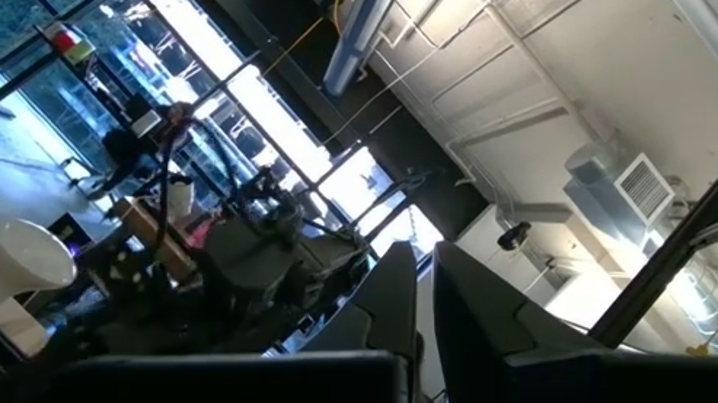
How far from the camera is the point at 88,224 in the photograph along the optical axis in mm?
2378

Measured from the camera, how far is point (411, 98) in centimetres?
454.5

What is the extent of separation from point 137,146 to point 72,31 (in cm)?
104.7

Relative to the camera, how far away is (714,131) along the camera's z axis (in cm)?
238.0

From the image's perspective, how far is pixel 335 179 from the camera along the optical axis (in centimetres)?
443.2

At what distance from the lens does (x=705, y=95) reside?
226.2cm

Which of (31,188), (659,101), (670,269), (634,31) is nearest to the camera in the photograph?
(670,269)

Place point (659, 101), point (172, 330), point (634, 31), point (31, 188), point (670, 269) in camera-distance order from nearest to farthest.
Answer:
point (172, 330), point (670, 269), point (634, 31), point (659, 101), point (31, 188)

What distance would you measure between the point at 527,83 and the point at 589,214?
99.9 cm

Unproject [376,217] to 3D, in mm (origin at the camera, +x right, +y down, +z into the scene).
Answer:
(165, 143, 4324)

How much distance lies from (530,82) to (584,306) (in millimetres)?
1954

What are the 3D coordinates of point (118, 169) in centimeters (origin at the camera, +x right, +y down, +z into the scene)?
(-184.7, -24.9, 369.7)

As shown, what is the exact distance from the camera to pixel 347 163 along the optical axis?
4.469 metres

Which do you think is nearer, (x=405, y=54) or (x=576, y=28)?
(x=576, y=28)

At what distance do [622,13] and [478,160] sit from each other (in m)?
2.373

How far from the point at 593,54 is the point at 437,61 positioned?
1468 millimetres

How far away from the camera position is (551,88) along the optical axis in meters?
3.010

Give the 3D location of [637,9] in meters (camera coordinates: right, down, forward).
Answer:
(1.369, -0.945, 2.207)

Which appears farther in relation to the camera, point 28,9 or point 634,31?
point 28,9

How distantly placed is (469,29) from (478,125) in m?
1.058

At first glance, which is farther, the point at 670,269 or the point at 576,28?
the point at 576,28

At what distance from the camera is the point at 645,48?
232.9 centimetres

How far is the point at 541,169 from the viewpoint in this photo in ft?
12.608
